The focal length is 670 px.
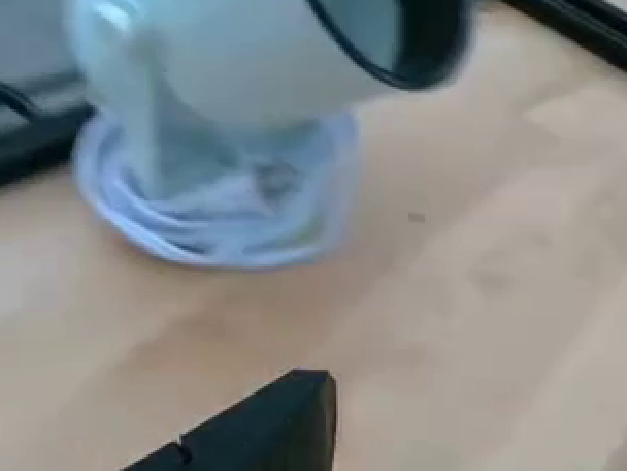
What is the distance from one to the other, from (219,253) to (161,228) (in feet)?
0.091

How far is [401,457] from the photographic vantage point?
0.272 m

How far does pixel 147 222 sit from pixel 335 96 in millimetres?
112

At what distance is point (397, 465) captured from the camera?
0.886 ft

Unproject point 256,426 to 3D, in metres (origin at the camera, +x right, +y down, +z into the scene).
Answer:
(-0.006, 0.022, 0.080)

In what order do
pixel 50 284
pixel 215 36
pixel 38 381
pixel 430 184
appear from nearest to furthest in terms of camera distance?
pixel 215 36
pixel 38 381
pixel 50 284
pixel 430 184

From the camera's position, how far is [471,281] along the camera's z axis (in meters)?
0.350

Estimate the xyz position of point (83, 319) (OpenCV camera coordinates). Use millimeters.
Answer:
(-95, 36, 305)

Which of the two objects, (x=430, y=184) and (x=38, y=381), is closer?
(x=38, y=381)

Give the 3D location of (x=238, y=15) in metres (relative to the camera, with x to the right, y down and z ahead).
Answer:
(-0.024, -0.073, 0.235)

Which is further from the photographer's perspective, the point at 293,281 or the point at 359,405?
the point at 293,281

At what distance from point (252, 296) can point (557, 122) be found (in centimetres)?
28.1

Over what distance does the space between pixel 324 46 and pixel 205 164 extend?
0.365 ft

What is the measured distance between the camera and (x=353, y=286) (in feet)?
1.107

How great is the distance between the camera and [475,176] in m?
0.414

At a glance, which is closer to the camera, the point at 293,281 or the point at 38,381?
the point at 38,381

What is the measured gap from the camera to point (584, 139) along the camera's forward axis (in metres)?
0.466

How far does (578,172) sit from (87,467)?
0.340 metres

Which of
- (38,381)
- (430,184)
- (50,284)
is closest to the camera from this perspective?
(38,381)

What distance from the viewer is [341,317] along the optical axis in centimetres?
32.2

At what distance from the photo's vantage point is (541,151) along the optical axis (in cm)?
44.6

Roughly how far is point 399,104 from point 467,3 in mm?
183

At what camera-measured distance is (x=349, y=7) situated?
0.313m
